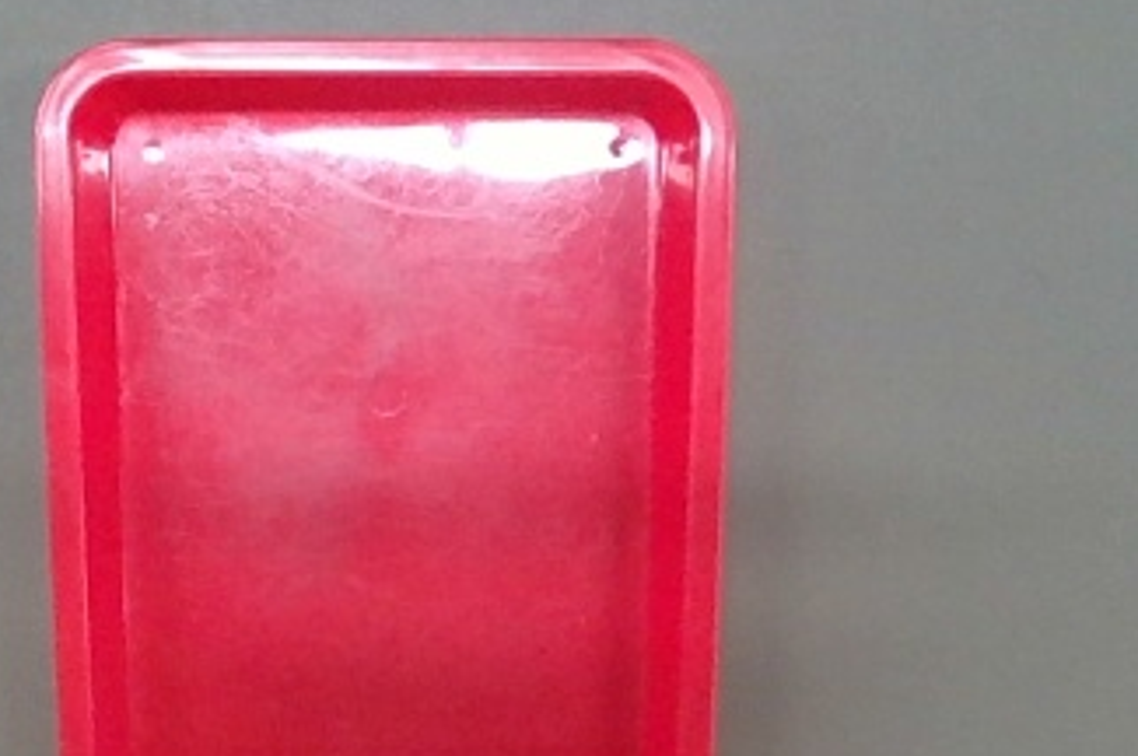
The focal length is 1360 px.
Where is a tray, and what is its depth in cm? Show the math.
Pixel: (390, 295)
Edges: (50, 456), (719, 456)
Apparent span = 719 − 50 = 669 px
Actual span ≈ 26.1 cm
Distance from the camera = focal length × actual span ÷ apparent span = 1360 × 26.1 ÷ 669 = 53.1 cm
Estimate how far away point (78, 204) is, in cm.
52.0
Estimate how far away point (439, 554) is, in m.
0.565
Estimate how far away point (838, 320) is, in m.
0.550
